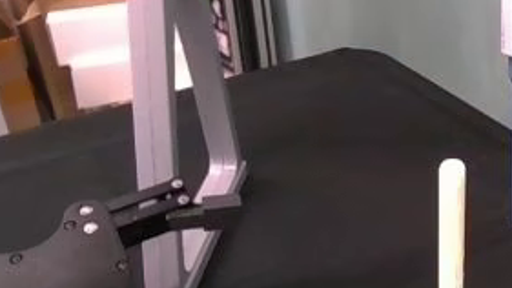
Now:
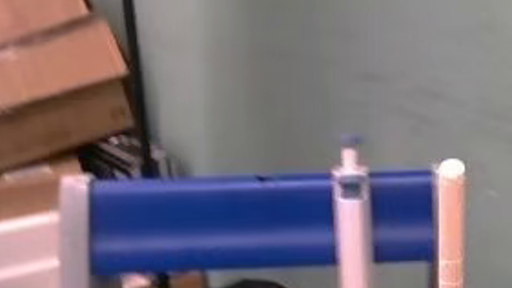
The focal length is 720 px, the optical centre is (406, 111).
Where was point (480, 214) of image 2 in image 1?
out of view
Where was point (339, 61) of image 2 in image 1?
out of view
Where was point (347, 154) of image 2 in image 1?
out of view
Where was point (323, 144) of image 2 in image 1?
out of view
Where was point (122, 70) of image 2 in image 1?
out of view
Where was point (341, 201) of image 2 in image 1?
out of view
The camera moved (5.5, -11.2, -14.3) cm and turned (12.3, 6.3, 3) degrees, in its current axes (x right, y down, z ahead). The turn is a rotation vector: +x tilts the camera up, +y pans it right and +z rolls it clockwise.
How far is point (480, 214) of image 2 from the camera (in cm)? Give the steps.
Match in image 1: out of view, so can't triangulate
Depth ~ 101.9 cm
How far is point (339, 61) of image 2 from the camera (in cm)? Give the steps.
Match in image 1: out of view, so can't triangulate
Depth ~ 120.5 cm
